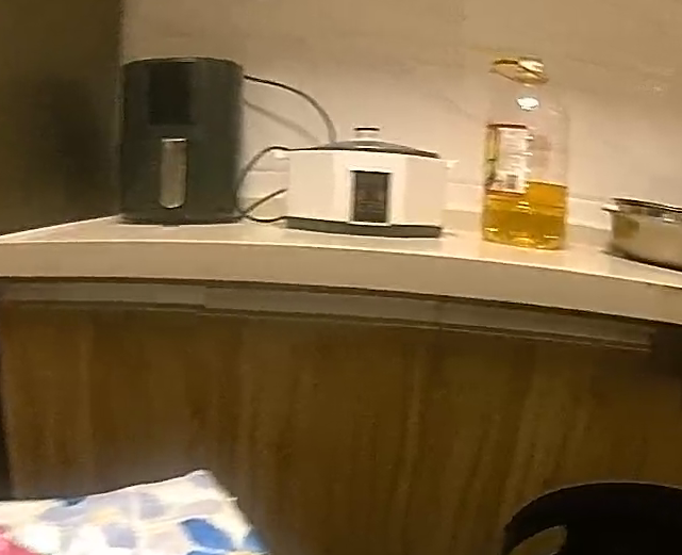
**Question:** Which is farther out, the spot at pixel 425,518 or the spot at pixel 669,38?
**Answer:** spot at pixel 669,38

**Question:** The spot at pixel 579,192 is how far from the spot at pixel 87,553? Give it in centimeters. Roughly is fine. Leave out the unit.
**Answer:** 120

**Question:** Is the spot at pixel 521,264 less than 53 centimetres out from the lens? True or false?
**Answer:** false

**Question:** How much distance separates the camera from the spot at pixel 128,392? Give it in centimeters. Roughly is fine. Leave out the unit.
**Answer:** 84

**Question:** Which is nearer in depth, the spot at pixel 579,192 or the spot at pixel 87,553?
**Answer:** spot at pixel 87,553

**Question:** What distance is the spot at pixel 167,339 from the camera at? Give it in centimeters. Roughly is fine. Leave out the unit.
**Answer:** 83

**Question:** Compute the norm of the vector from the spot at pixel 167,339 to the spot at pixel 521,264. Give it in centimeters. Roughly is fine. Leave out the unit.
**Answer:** 46

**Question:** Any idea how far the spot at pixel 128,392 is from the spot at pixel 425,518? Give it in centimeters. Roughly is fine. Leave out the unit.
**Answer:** 44

